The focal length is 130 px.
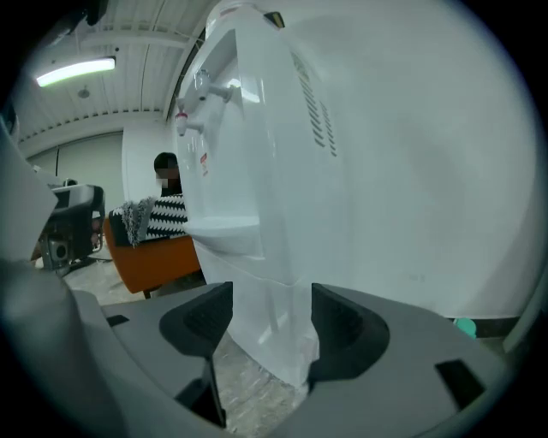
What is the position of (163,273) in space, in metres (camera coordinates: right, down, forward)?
(-0.522, 0.254, 0.495)

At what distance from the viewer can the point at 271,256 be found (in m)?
0.119

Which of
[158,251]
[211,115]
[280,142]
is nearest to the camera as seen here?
[280,142]

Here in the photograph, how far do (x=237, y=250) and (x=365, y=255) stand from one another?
0.336 metres

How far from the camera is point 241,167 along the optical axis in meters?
0.154

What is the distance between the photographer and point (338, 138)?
28.6 cm

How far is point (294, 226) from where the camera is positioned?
0.376 ft

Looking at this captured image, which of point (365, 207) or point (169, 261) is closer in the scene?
point (365, 207)

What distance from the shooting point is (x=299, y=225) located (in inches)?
4.77

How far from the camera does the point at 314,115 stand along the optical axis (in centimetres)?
16.2

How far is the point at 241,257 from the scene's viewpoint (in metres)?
0.149

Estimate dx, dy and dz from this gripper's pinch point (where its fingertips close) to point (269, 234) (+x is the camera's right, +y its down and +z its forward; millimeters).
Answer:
(5, -41, 8)

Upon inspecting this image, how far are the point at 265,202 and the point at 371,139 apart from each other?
1.088ft

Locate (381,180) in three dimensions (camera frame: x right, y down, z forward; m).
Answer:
(0.262, -0.098, 0.246)

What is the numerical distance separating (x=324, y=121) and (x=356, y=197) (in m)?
0.201

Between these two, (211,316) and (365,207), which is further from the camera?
(365,207)

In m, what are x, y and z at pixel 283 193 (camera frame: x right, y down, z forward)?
(0.010, -0.022, 0.104)

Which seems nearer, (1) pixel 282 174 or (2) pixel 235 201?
(1) pixel 282 174

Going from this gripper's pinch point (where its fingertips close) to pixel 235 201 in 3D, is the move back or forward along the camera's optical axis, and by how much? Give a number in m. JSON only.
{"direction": "forward", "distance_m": 0.073}

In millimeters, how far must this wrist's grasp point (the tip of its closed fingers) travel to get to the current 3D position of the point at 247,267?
48

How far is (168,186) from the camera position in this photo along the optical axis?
91.8cm

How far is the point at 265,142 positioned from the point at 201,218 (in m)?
0.229

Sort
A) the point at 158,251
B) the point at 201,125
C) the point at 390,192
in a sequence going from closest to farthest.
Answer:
the point at 201,125
the point at 390,192
the point at 158,251

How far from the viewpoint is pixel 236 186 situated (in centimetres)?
16.9

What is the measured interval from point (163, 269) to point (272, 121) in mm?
729

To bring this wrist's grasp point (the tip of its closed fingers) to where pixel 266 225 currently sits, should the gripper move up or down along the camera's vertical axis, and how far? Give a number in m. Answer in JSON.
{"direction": "up", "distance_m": 0.049}

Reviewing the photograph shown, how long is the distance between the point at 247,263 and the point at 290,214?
7.9 centimetres
